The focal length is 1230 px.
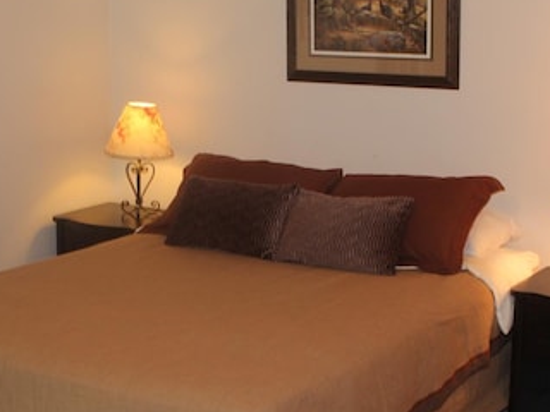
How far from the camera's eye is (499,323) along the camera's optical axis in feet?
14.4

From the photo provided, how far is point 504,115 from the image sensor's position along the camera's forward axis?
474 centimetres

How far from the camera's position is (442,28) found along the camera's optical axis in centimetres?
480

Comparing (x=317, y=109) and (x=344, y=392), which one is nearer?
(x=344, y=392)

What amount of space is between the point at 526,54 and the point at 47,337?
215 cm

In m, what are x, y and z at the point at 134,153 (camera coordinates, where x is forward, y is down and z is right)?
(5.26, -0.23, -0.60)

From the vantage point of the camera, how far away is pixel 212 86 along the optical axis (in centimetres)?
547

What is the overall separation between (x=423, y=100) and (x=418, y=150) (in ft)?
0.66

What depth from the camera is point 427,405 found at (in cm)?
391

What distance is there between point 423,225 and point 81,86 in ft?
6.26

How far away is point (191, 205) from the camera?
4771 mm

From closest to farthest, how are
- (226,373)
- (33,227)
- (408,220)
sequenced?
1. (226,373)
2. (408,220)
3. (33,227)

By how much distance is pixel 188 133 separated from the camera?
557 cm

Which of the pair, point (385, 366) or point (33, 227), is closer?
point (385, 366)

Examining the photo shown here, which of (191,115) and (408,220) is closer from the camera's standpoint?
(408,220)

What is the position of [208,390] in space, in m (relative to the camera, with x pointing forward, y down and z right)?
(3.22, 0.49, -0.17)

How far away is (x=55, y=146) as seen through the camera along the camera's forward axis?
548cm

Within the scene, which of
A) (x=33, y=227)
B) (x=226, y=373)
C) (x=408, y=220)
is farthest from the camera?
(x=33, y=227)

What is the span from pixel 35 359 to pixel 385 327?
109 cm

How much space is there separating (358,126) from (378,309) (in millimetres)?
1311

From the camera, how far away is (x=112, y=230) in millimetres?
5255

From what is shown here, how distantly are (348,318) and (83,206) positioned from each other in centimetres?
218

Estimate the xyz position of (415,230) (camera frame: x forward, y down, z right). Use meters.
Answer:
(4.49, 0.09, 0.51)
